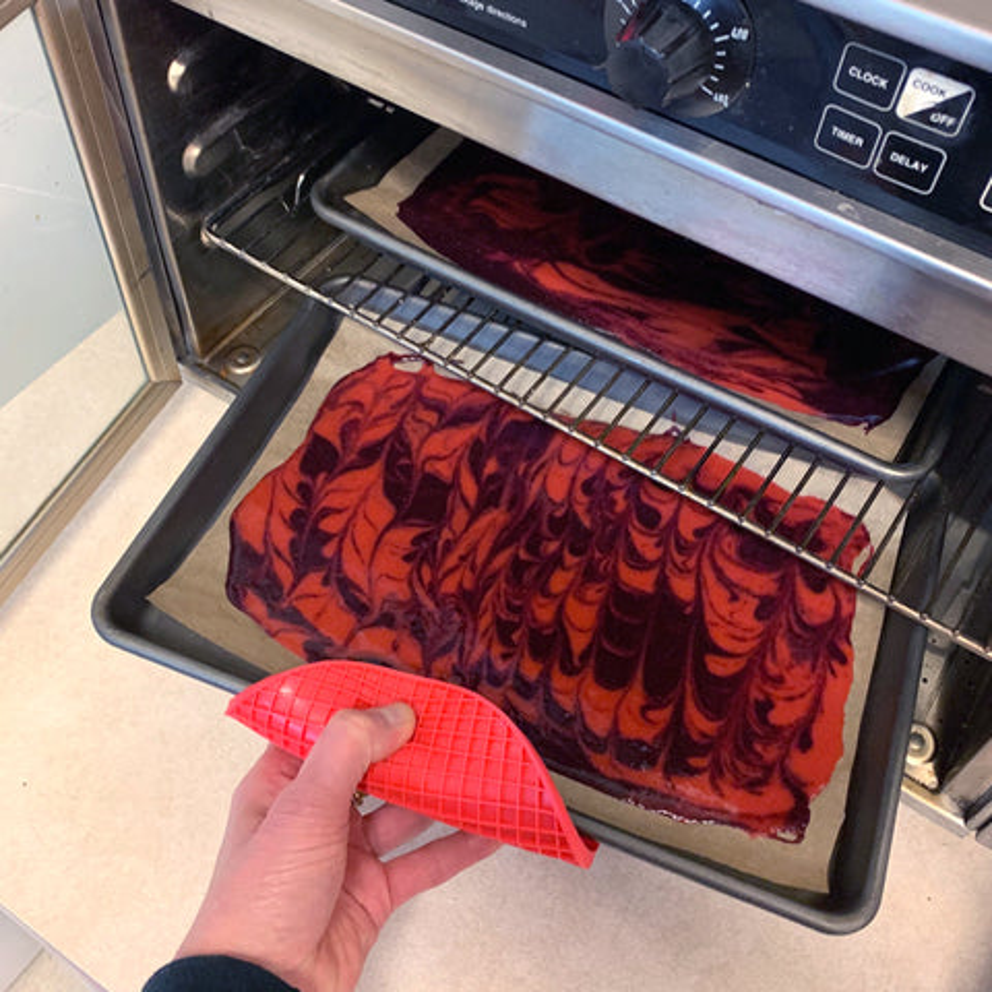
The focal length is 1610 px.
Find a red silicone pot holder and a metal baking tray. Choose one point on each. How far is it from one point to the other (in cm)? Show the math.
Red silicone pot holder: pixel (439, 753), depth ~ 76.9 cm
Metal baking tray: pixel (230, 668), depth ~ 86.2 cm
Offset in the image plane ~ 11.9 cm
Depth offset = 86.2 - 76.9 = 9.3 cm
Straight-line distance = sqrt(offset in the image plane**2 + depth offset**2) = sqrt(11.9**2 + 9.3**2) = 15.1 cm
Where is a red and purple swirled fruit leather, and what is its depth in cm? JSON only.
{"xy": [563, 592], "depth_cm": 89.5}
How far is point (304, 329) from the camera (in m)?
0.97
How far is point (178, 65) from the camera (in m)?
0.84
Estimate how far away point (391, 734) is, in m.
0.76
